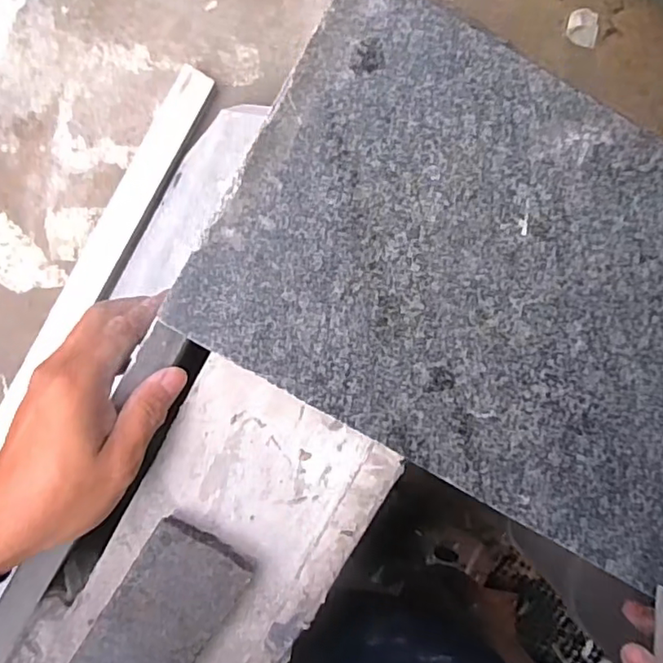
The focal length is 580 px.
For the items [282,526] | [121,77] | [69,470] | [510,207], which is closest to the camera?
[69,470]

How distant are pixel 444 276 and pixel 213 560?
201mm

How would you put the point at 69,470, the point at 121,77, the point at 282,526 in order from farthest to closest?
the point at 121,77, the point at 282,526, the point at 69,470

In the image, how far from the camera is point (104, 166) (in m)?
0.663

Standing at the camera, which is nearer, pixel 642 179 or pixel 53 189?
pixel 642 179

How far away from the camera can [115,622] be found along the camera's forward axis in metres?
0.324

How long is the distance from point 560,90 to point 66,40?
586 mm

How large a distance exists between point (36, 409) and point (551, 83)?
0.301 metres

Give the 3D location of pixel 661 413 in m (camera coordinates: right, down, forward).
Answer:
(0.174, 0.043, 0.327)

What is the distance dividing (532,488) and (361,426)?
99mm

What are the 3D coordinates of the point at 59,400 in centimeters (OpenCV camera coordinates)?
(-13.4, 3.4, 27.6)

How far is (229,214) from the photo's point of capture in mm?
289

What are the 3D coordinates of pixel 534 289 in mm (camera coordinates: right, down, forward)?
(103, -21, 310)

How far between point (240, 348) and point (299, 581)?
0.151m

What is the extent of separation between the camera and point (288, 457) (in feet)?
1.108

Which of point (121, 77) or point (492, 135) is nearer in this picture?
point (492, 135)

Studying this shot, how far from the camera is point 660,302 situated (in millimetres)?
317

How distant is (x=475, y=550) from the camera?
1480mm

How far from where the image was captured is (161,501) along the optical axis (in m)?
0.336

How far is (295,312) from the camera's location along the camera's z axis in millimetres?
300

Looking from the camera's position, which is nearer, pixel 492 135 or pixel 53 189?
pixel 492 135

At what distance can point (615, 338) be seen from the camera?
318 millimetres

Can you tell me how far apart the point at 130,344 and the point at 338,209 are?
0.130 m
